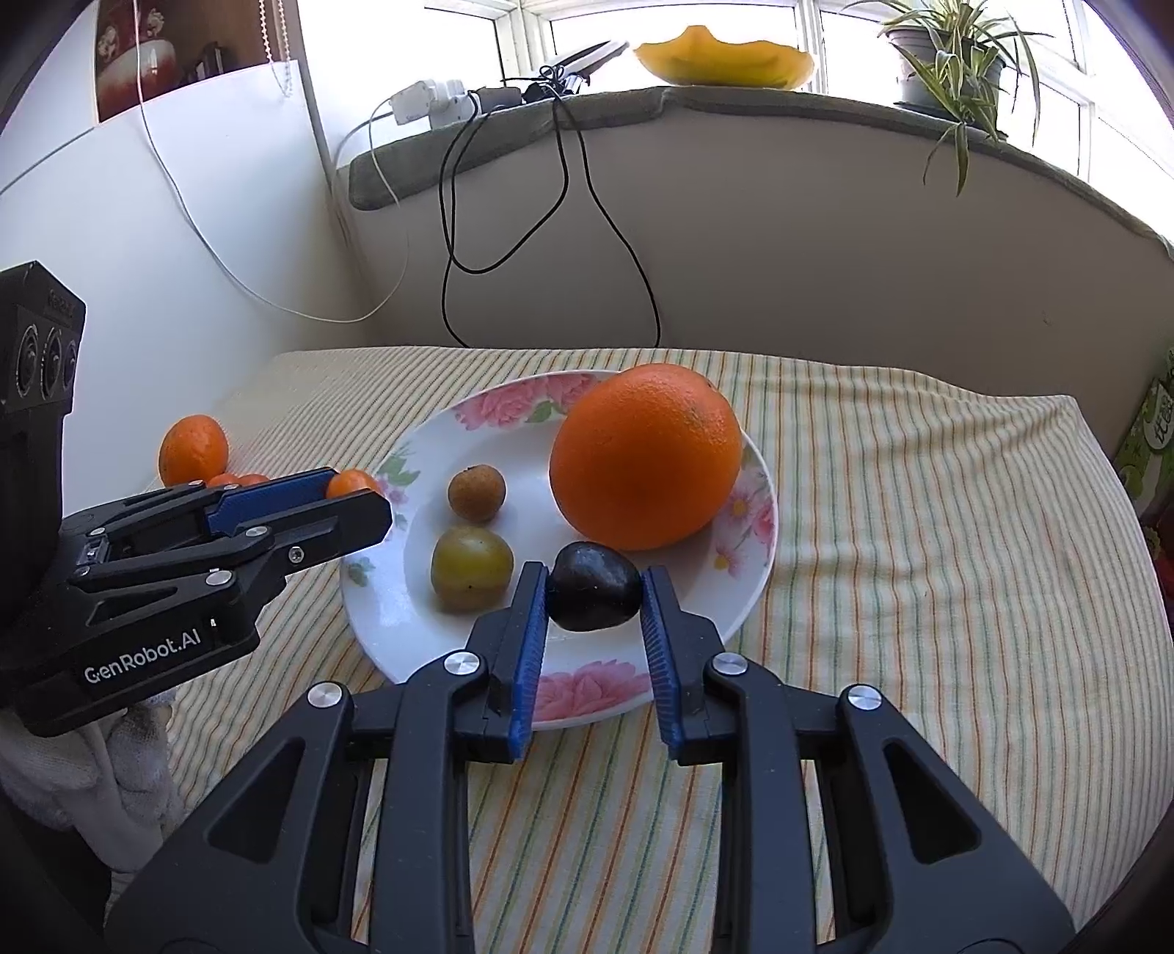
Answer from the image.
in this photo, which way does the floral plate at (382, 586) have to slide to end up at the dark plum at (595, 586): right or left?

right

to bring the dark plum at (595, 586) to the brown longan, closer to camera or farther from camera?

farther

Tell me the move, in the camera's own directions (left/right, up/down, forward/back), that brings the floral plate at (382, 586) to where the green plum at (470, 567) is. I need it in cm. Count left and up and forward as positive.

[-3.8, 1.1, -0.3]

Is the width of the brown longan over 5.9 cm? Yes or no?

no

